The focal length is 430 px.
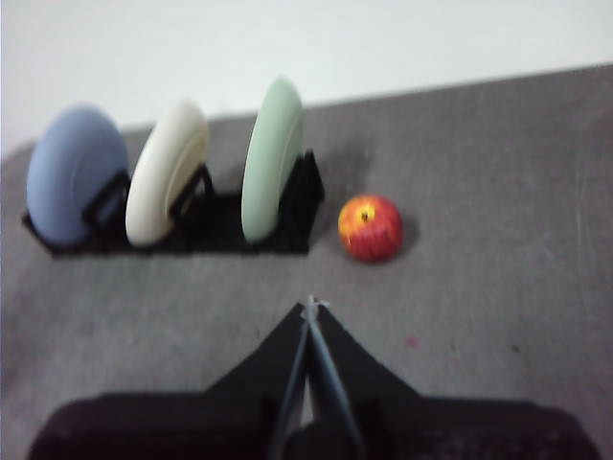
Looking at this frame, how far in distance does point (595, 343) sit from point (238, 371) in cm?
38.3

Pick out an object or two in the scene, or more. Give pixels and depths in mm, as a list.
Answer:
- cream plate [166, 172]: 482 mm
- apple [369, 226]: 451 mm

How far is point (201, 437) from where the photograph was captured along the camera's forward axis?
0.052 metres

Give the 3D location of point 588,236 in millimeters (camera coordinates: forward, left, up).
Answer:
(448, -283, -8)

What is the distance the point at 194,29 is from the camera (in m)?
0.769

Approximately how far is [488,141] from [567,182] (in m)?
0.129

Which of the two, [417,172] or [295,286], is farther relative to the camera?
[417,172]

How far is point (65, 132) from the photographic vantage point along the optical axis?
0.512m

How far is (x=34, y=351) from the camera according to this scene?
20.28 inches

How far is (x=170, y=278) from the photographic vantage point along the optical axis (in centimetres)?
55.4

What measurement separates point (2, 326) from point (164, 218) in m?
0.268

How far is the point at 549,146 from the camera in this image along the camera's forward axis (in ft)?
1.858

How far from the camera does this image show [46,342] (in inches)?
20.51

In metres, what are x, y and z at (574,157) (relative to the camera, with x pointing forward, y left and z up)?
(0.540, -0.323, 0.088)

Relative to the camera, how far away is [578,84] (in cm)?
65.4

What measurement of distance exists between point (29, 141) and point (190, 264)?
2.399 feet

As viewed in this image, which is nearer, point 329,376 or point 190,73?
point 329,376

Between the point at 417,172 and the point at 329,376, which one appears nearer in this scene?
the point at 329,376
